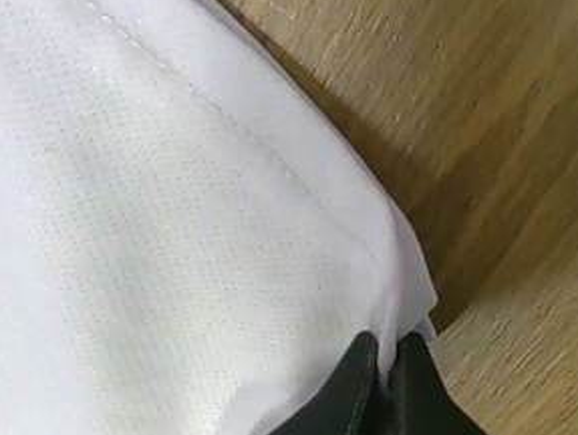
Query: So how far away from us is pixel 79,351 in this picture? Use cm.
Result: 16.6
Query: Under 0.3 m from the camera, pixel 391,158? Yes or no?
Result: yes
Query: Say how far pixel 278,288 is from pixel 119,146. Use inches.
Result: 1.5
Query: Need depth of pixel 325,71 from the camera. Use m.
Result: 0.127
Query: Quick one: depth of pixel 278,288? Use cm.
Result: 14.7
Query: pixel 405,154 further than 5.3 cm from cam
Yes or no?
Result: yes
